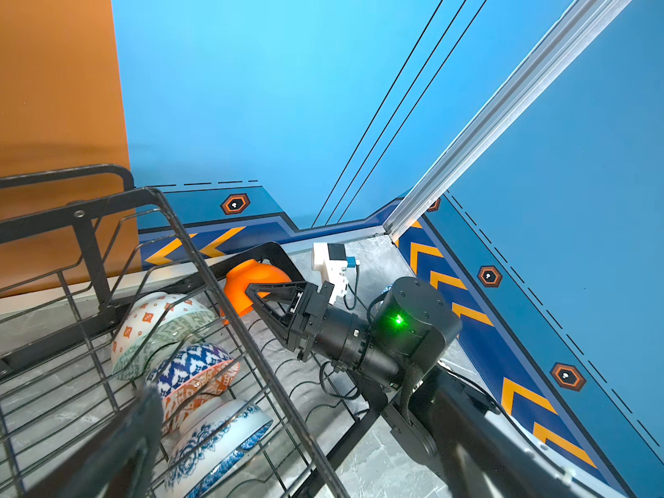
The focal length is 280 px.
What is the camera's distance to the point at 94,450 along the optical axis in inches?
2.29

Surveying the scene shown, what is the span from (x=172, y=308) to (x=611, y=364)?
66.9cm

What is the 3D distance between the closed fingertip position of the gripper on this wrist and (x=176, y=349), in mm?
244

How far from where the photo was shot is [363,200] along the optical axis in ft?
2.021

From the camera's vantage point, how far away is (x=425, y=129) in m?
0.520

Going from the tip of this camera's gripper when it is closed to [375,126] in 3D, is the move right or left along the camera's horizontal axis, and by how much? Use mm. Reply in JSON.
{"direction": "right", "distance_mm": 77}

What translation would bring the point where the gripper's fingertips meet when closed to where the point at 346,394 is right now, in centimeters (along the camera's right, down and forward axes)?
(3.1, 15.4, 33.1)

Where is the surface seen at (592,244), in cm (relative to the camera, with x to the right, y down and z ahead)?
(41.5, -0.8, 50.3)

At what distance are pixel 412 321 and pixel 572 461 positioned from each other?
56.0cm

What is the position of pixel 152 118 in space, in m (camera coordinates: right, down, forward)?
(-0.179, -0.121, 0.256)

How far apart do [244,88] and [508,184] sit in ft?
1.703

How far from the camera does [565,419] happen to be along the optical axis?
567 millimetres

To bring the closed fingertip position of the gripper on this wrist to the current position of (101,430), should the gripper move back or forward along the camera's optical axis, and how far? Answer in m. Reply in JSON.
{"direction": "back", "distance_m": 0.031}

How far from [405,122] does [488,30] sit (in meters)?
0.143

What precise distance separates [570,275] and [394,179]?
33.8 centimetres

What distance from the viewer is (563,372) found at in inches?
22.00

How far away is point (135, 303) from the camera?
0.296 metres

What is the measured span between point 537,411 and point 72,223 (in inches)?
30.78

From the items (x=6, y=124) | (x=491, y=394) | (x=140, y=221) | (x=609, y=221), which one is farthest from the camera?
(x=491, y=394)

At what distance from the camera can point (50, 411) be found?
0.887 feet

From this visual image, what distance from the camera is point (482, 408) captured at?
29.6 centimetres

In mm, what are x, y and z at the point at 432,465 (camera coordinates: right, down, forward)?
(90, 185, 271)

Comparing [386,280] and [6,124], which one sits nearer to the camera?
[6,124]

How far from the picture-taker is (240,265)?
37.0 centimetres

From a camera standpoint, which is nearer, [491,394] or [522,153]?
[522,153]

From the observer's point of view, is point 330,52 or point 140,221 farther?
point 140,221

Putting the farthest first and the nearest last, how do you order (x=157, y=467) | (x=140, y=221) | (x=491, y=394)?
1. (x=491, y=394)
2. (x=140, y=221)
3. (x=157, y=467)
